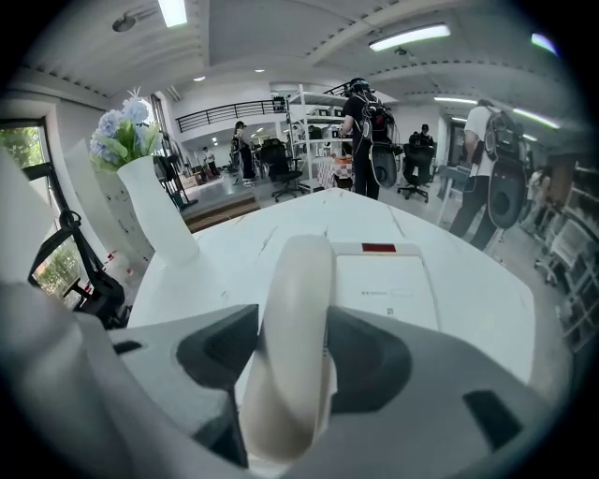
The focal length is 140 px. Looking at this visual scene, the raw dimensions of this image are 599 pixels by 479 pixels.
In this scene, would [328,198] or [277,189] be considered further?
[277,189]

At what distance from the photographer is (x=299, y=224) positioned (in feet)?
1.168

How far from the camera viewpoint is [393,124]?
103.3 centimetres

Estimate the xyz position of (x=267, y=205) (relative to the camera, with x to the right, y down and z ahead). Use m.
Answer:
(-0.455, -0.607, 2.440)

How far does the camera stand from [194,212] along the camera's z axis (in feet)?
7.655

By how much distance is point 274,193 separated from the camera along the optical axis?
9.173 ft

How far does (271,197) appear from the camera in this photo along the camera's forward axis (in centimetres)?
269.7

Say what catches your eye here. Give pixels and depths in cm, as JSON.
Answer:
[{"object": "handset", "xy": [299, 267], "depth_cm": 11.8}]

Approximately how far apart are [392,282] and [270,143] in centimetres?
300.3

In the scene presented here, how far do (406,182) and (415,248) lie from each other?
11.673 ft

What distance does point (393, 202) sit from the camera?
204.5cm

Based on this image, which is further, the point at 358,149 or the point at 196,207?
the point at 196,207

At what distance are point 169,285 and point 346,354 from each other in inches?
12.97

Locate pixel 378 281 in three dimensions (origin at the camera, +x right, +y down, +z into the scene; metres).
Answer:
(0.083, 0.040, 0.122)

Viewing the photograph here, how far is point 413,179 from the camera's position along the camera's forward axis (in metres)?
1.973

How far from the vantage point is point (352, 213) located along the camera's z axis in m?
0.363

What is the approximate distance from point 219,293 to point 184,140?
5311 mm

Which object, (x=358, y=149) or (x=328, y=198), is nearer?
(x=328, y=198)
